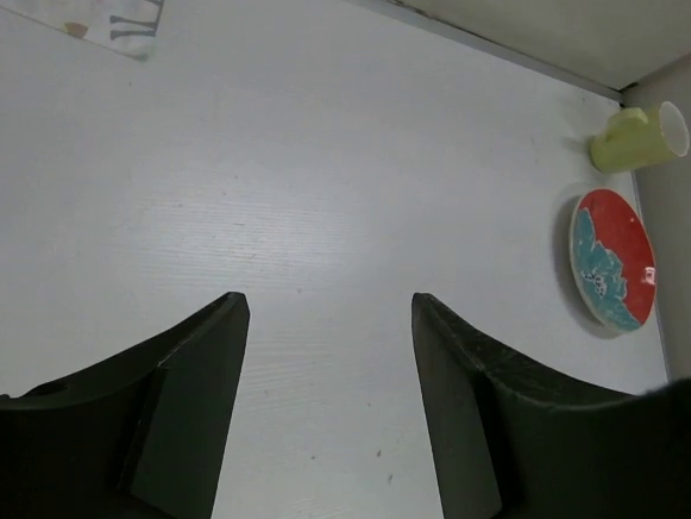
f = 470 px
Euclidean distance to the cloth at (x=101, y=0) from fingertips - 38 centimeters
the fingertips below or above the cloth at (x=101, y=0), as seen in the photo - below
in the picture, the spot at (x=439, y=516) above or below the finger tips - below
